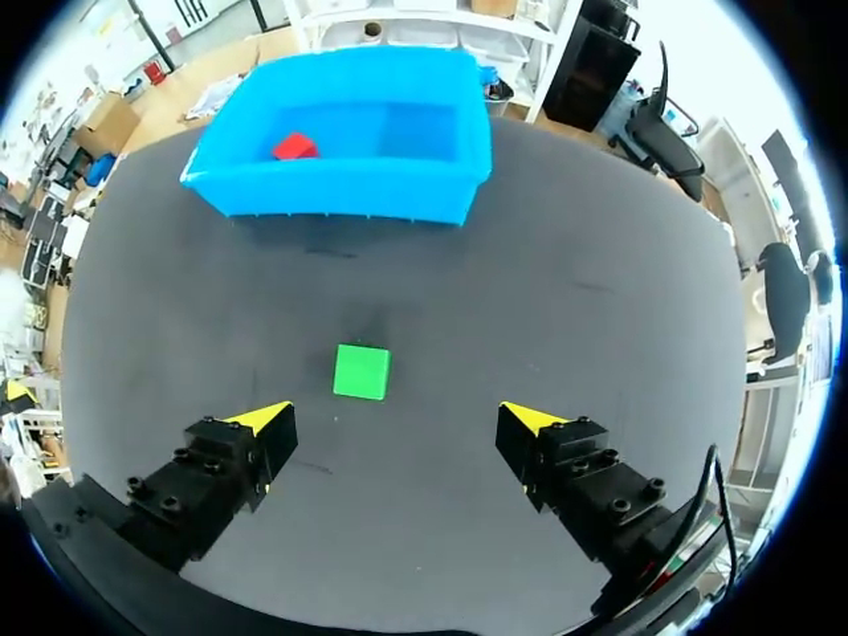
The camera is 18.8 centimetres above the table.
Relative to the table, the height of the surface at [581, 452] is 11.6 centimetres.
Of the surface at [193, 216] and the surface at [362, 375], the surface at [193, 216] is lower.
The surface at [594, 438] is 11.6 centimetres above the table.
